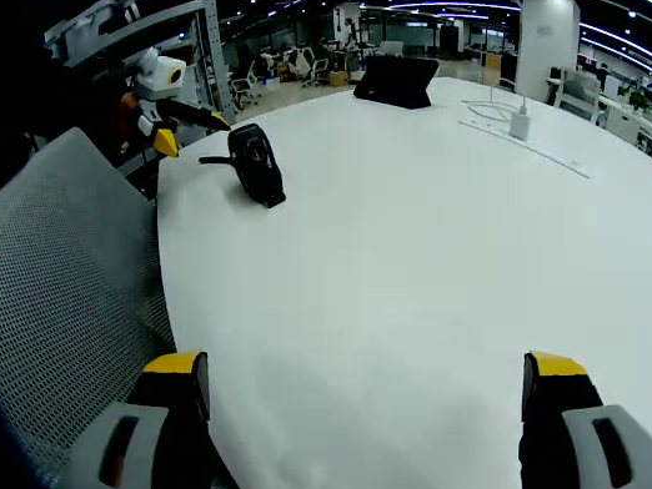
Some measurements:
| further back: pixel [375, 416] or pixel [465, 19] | Pixel [465, 19] |
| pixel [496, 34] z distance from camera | 3.605 meters |
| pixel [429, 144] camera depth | 0.387 meters |
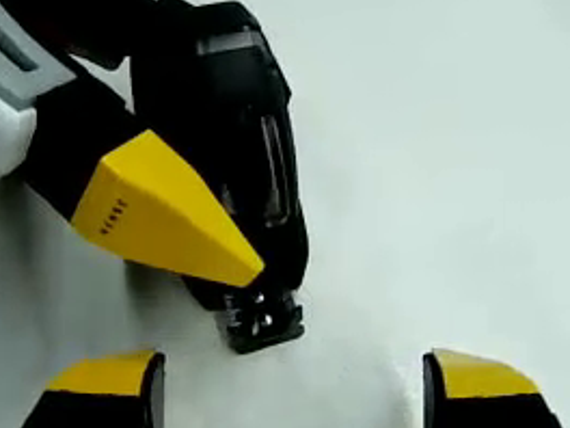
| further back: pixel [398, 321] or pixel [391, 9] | Pixel [391, 9] |
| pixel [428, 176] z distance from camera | 0.196 meters |
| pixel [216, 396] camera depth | 0.146 meters |
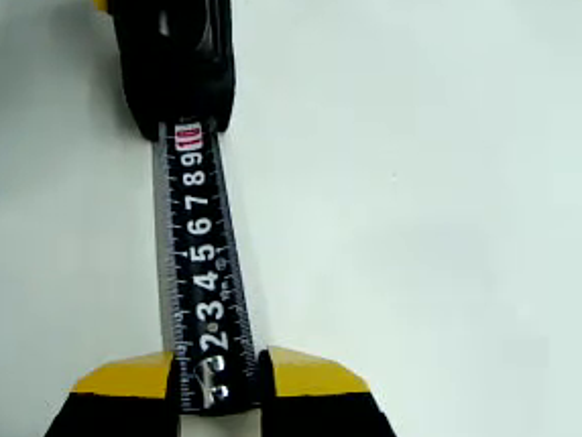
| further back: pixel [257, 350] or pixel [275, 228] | Pixel [275, 228] |
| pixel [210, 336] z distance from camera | 0.126 meters |
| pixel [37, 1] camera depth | 0.220 meters |
